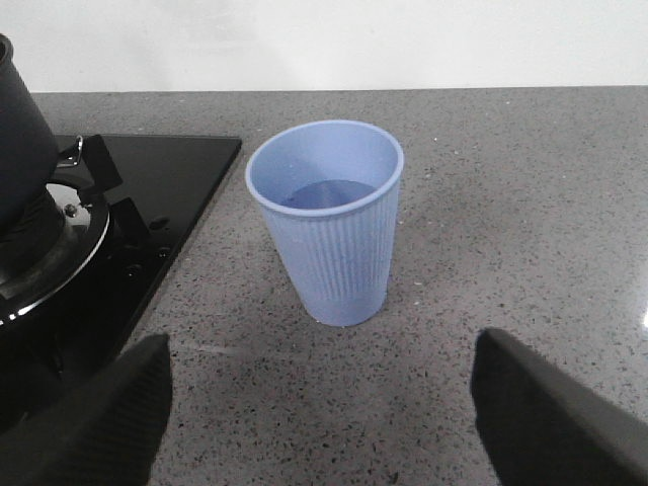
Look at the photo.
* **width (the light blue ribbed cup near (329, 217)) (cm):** 7.1
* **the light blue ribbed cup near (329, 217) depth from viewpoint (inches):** 9.0
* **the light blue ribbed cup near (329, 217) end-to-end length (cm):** 11.6
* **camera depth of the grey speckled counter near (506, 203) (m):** 0.377
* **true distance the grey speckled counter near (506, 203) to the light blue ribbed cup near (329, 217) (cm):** 20.2
